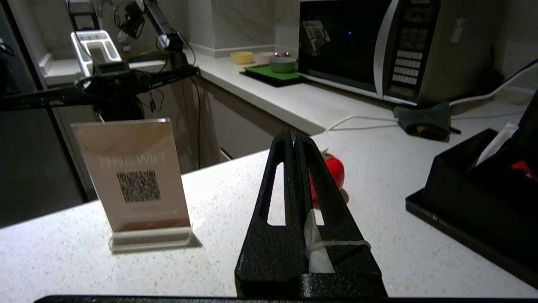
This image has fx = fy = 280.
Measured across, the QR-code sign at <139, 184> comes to 4.3 cm.
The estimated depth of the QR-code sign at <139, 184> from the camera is 31.5 cm.
